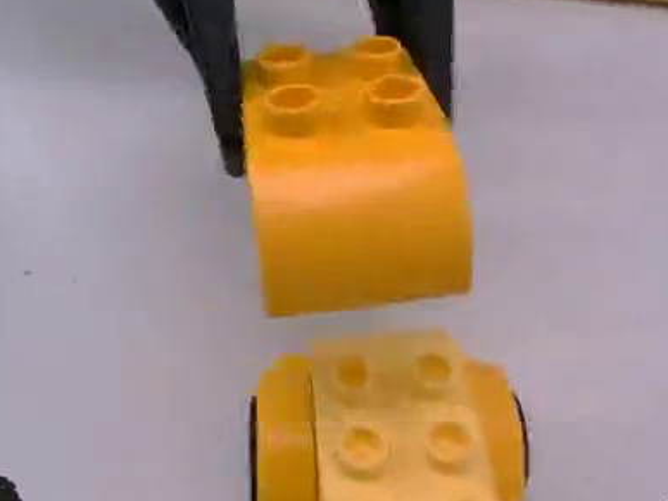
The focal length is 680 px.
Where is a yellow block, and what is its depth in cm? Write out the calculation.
Position in the image: (363, 211)
Edges: (250, 184), (461, 160)
Apparent size = sqrt((461 - 250)**2 + (184 - 160)**2) = 212 px
Real size ~ 3.1 cm
Depth = focal length * real size / apparent size = 680 * 3.1 / 212 = 9.9 cm
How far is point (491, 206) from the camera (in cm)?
24.2
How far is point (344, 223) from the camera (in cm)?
9.7
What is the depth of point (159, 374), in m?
0.18
